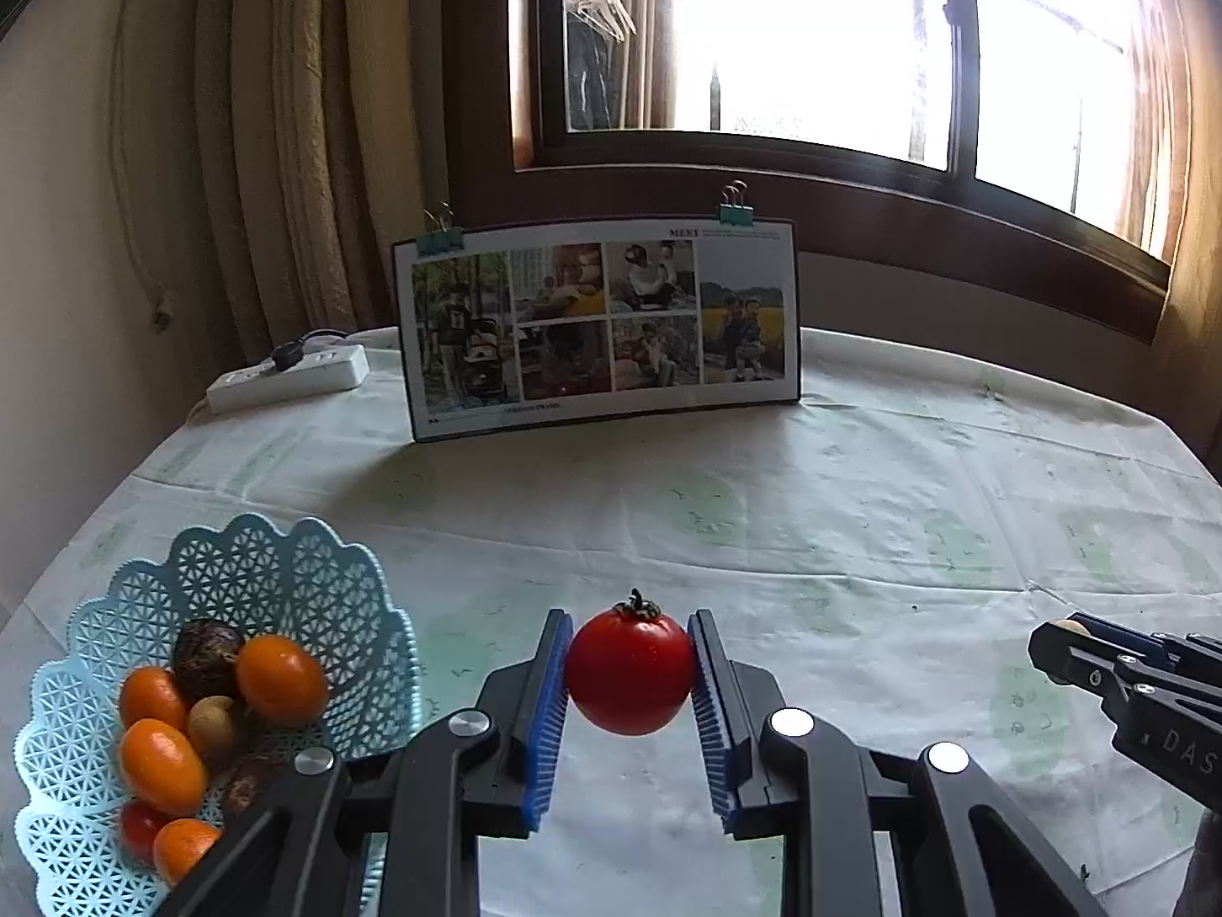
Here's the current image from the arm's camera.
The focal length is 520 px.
Could you tell me whether the red cherry tomato at pixel x=629, y=661 would fit into a gap 5 cm wide? Answer: yep
Estimate the distance that separates the red cherry tomato at pixel x=629, y=661 and the white power strip at pixel x=334, y=369. Report lengths in cm. Answer: Roughly 45.0 cm in a straight line.
I need to know which of the red cherry tomato at pixel x=629, y=661 and the photo collage board is farther from the camera. Answer: It's the photo collage board.
what is distance of the white power strip to the camera
Report lengths in cm. Answer: Close to 42.1 cm.
